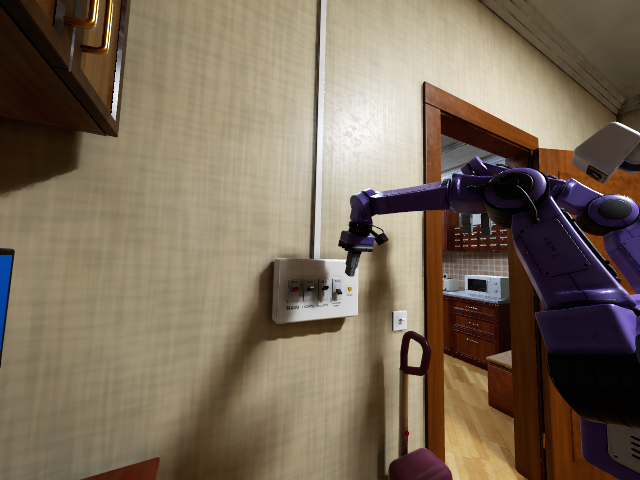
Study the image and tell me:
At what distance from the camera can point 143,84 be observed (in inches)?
25.35

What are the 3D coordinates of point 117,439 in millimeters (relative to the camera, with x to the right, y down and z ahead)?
(-497, 490, 579)

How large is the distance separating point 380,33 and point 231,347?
1.39 metres

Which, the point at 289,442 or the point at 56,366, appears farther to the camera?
the point at 289,442

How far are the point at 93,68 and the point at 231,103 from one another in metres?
0.36

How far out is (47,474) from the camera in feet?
1.72

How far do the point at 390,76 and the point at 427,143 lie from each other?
34.2cm

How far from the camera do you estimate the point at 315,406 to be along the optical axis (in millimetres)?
812

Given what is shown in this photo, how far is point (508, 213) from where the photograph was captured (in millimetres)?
416

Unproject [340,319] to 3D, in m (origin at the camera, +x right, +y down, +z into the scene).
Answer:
(0.076, 0.295, 0.875)

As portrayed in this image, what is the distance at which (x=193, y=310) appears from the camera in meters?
0.67

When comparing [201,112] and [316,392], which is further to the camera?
[316,392]

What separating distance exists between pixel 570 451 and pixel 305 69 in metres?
2.47

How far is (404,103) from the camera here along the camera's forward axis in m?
1.09

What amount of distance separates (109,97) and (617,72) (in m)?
3.60

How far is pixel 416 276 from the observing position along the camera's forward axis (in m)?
1.06

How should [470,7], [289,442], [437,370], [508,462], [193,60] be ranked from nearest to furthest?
[193,60] < [289,442] < [437,370] < [470,7] < [508,462]

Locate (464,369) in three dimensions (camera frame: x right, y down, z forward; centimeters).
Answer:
(182.1, 163.2, 297.1)

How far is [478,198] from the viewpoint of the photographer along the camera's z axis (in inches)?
18.14

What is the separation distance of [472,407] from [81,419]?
281.9 centimetres

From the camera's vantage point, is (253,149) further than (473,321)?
No

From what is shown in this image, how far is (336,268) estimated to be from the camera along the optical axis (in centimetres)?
81.1

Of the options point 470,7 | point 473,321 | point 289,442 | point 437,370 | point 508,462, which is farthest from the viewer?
point 473,321
